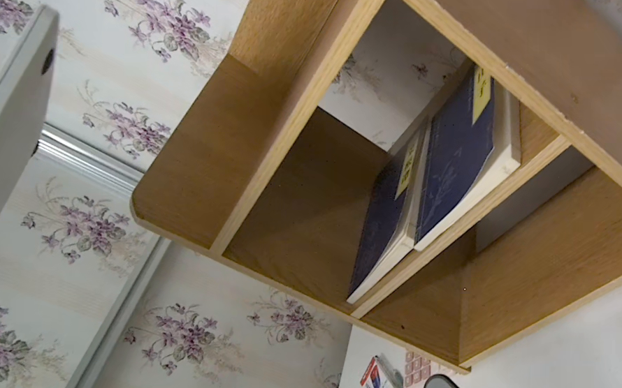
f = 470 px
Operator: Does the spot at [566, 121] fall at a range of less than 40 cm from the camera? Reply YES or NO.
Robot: YES
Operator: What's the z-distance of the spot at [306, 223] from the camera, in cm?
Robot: 55.4 cm
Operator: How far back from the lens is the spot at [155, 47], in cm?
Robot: 79.9 cm
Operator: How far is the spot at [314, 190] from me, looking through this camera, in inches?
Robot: 23.0 in
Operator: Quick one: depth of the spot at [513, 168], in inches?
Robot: 12.7 in
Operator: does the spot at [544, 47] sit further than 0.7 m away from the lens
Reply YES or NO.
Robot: NO
